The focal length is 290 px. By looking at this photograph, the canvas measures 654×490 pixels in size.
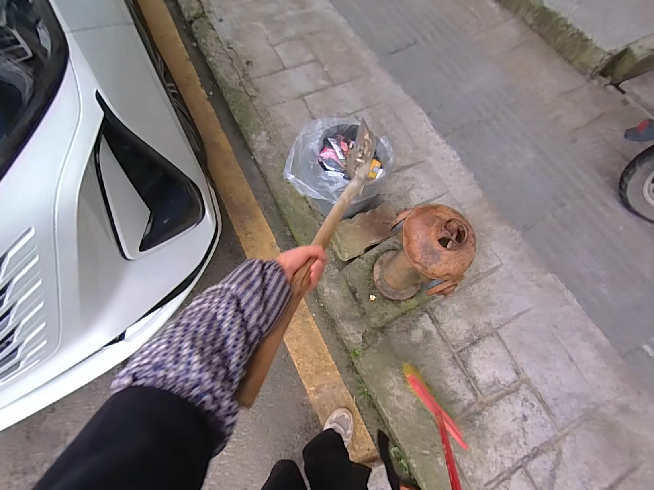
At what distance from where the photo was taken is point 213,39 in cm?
164.1

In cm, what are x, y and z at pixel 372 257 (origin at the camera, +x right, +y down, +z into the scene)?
(17.6, 4.7, 112.0)

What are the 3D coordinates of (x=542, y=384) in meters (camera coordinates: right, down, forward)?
(0.813, 0.527, 1.090)

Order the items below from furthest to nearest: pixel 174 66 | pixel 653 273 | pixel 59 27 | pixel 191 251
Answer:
pixel 174 66 > pixel 653 273 > pixel 191 251 > pixel 59 27

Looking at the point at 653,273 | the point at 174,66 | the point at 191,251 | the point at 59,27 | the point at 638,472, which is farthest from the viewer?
the point at 174,66

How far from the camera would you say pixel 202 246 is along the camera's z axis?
3.104 ft

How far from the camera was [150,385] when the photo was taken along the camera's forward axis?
10.58 inches

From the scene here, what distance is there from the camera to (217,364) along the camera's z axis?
0.979ft

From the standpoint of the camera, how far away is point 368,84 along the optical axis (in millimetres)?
1597

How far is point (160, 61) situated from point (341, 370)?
1.546 meters

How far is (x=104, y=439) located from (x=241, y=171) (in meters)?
1.386

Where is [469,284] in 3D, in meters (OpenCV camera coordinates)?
(0.601, 0.166, 1.218)

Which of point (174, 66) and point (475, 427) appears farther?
point (174, 66)

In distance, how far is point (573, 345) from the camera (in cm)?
113.3

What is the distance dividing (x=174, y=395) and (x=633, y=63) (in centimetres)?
260.9

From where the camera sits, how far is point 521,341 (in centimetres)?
113.4

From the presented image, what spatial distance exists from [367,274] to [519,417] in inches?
29.54

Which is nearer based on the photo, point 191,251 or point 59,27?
point 59,27

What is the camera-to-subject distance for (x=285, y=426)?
1114 millimetres

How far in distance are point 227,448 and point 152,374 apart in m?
1.024

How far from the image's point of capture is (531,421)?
3.430 ft

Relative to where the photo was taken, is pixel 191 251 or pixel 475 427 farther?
pixel 475 427

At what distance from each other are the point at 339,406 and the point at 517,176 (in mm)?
1340
